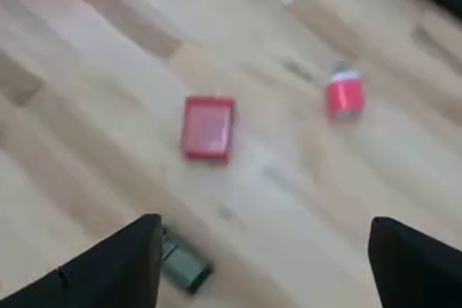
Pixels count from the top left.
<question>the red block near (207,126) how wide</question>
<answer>Roughly 4.5 centimetres.</answer>
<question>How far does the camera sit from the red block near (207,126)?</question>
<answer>Roughly 41.5 centimetres.</answer>
